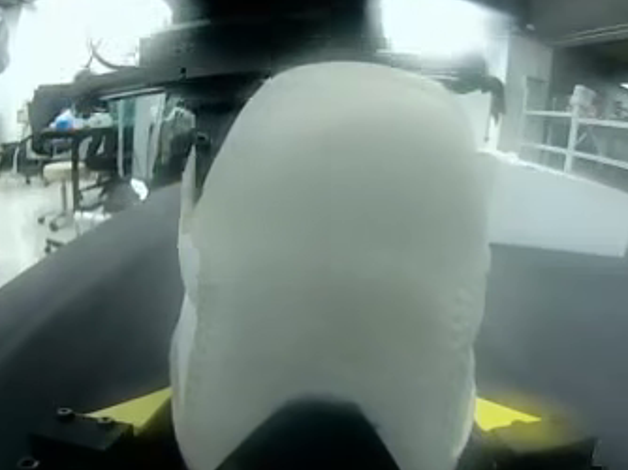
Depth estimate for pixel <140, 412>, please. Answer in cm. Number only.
8.4

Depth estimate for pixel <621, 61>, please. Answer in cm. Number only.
349.4

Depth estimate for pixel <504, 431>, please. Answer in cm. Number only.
7.4

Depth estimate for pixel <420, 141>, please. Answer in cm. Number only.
7.6

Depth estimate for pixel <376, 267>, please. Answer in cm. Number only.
7.6

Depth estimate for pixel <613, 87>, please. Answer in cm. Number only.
366.3

